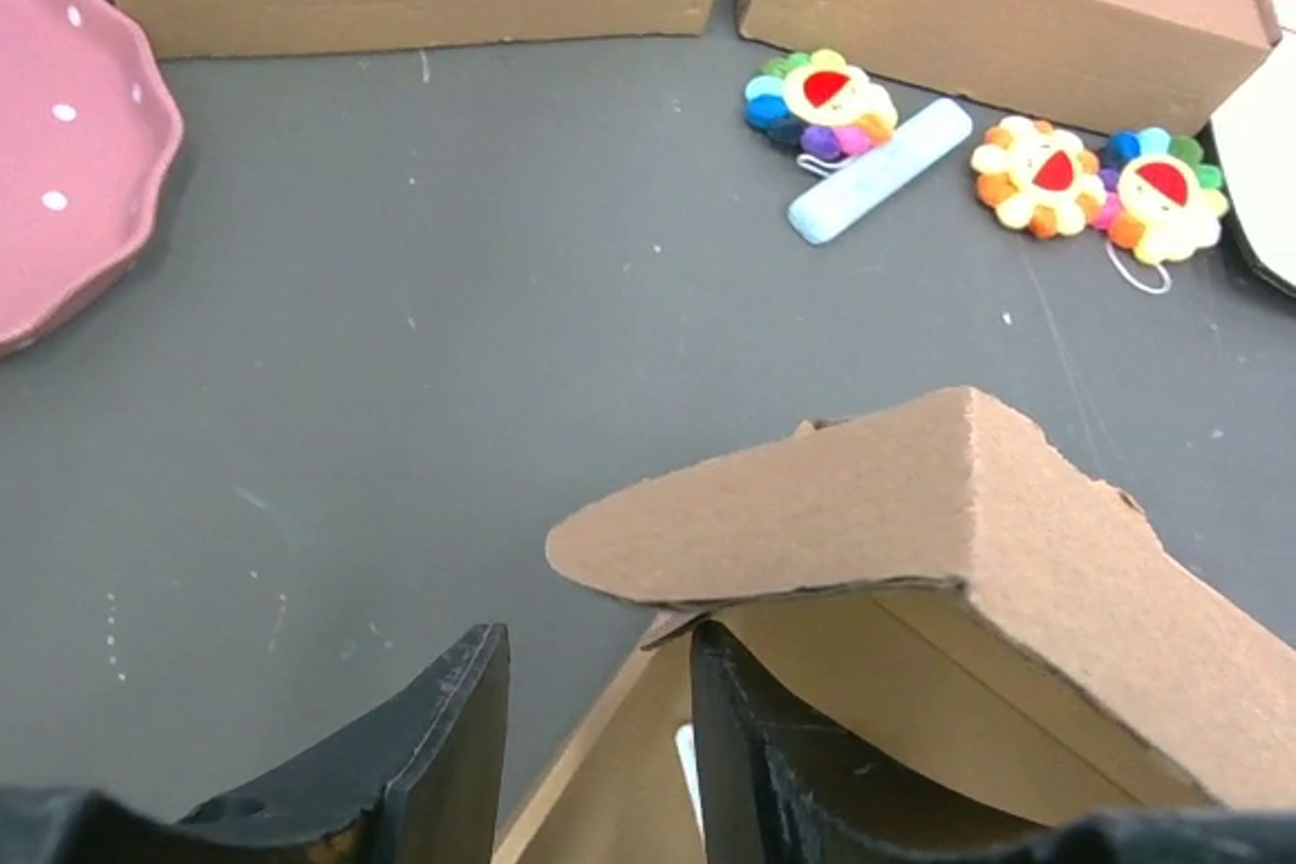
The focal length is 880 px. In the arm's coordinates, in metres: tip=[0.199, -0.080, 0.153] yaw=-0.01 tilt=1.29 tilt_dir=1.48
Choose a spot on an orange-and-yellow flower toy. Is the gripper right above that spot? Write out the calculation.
Orange-and-yellow flower toy: pixel (1039, 182)
Going straight down, the gripper lands at: (596, 644)
Error right in the image ≈ 0.246 m
Error up in the image ≈ 0.276 m
Image right, in the arm's axes = (cos(yaw), sin(yaw)) = (cos(-0.01), sin(-0.01)) = (1.000, -0.010)
Image up, in the arm's axes = (-sin(yaw), cos(yaw)) = (0.010, 1.000)
Move = error right × image right + error up × image up = 0.246 × (1.000, -0.010) + 0.276 × (0.010, 1.000) = (0.249, 0.274) m
Goal = tip + move = (0.199, -0.080) + (0.249, 0.274) = (0.448, 0.194) m
Length of the move = √(0.249² + 0.274²) = 0.370 m
Lined up (within 0.02 m)? 0.370 ≥ 0.02, so no
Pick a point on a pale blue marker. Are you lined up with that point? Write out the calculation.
Pale blue marker: pixel (820, 216)
Going straight down, the gripper lands at: (596, 644)
Error right in the image ≈ 0.132 m
Error up in the image ≈ 0.238 m
Image right, in the arm's axes = (cos(yaw), sin(yaw)) = (cos(-0.01), sin(-0.01)) = (1.000, -0.010)
Image up, in the arm's axes = (-sin(yaw), cos(yaw)) = (0.010, 1.000)
Move = error right × image right + error up × image up = 0.132 × (1.000, -0.010) + 0.238 × (0.010, 1.000) = (0.134, 0.237) m
Goal = tip + move = (0.199, -0.080) + (0.134, 0.237) = (0.333, 0.157) m
Length of the move = √(0.134² + 0.237²) = 0.272 m
Lined up (within 0.02 m)? 0.272 ≥ 0.02, so no
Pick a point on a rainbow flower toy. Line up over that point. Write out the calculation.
Rainbow flower toy: pixel (815, 104)
Going straight down, the gripper lands at: (596, 644)
Error right in the image ≈ 0.132 m
Error up in the image ≈ 0.299 m
Image right, in the arm's axes = (cos(yaw), sin(yaw)) = (cos(-0.01), sin(-0.01)) = (1.000, -0.010)
Image up, in the arm's axes = (-sin(yaw), cos(yaw)) = (0.010, 1.000)
Move = error right × image right + error up × image up = 0.132 × (1.000, -0.010) + 0.299 × (0.010, 1.000) = (0.135, 0.298) m
Goal = tip + move = (0.199, -0.080) + (0.135, 0.298) = (0.334, 0.218) m
Length of the move = √(0.135² + 0.298²) = 0.327 m
Lined up to begin with (within 0.02 m)? 0.327 ≥ 0.02, so no
